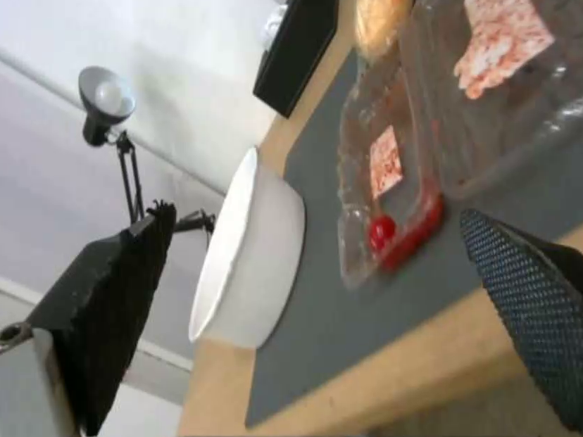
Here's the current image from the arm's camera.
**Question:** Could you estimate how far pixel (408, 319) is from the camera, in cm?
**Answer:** 25.5 centimeters

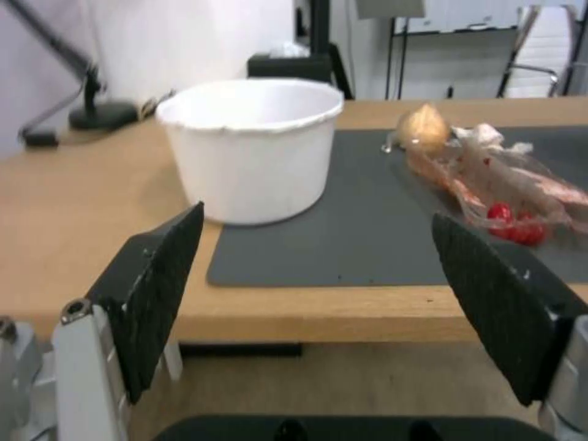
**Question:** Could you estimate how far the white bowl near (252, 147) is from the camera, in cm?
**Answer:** 30.3 centimeters

